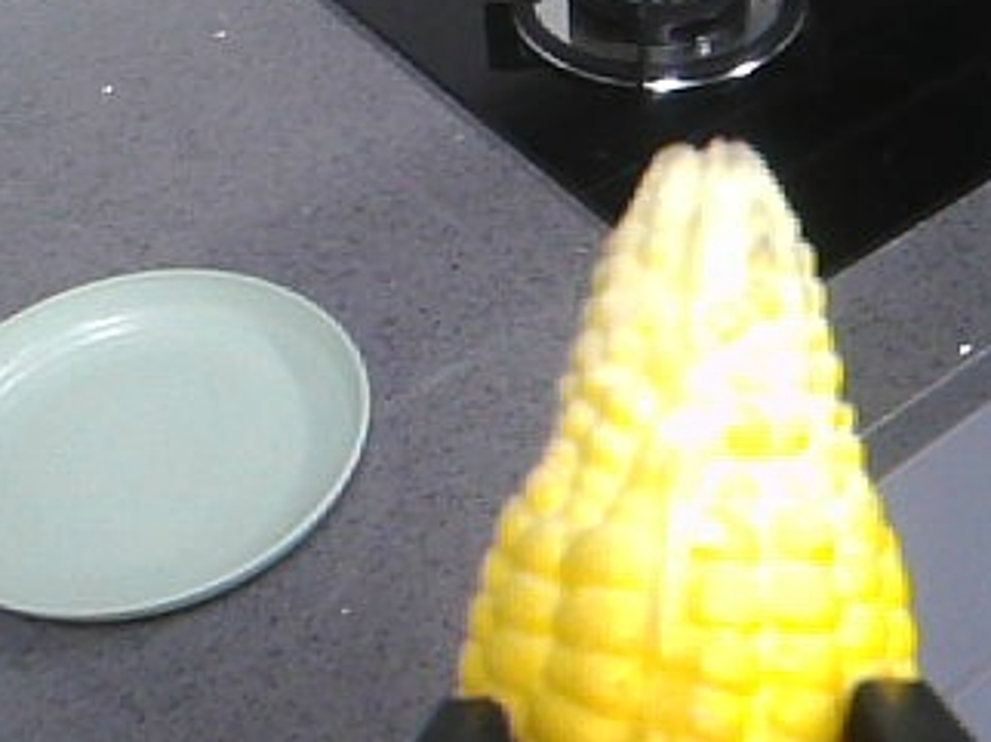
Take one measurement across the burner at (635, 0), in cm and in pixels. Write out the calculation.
True size: about 17.1 cm
Edges: (515, 0), (801, 0)
Size in the image = 801 - 515 = 286 px
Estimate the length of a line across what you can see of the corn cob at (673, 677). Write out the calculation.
True size: about 3.1 cm
Edges: (463, 677), (860, 677)
Size in the image = 860 - 463 = 397 px
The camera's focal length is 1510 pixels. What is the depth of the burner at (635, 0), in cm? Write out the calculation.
Depth = focal length * true size / size in the image = 1510 * 17.1 / 286 = 90.3 cm
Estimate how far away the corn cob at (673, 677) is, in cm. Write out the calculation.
Depth = focal length * true size / size in the image = 1510 * 3.1 / 397 = 11.8 cm
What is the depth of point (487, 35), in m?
0.894
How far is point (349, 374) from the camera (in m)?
0.687
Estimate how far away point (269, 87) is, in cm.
86.8
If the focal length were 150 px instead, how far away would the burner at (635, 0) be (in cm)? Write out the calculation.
Depth = focal length * true size / size in the image = 150 * 17.1 / 286 = 9.0 cm
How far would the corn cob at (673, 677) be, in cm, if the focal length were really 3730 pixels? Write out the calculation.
Depth = focal length * true size / size in the image = 3730 * 3.1 / 397 = 29.1 cm
